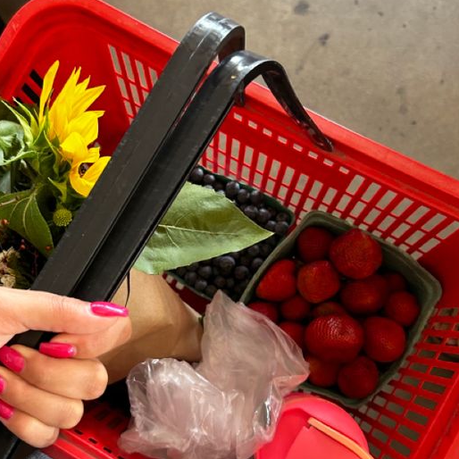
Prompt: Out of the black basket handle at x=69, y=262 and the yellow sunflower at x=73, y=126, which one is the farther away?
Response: the yellow sunflower

